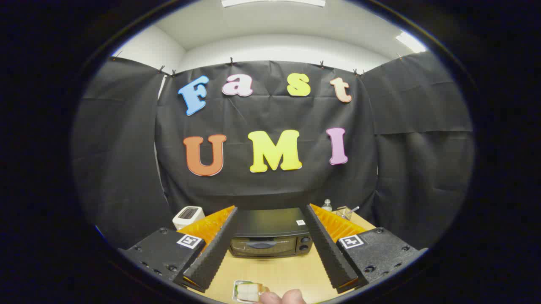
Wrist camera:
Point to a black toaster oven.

x=270, y=236

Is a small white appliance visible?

Yes

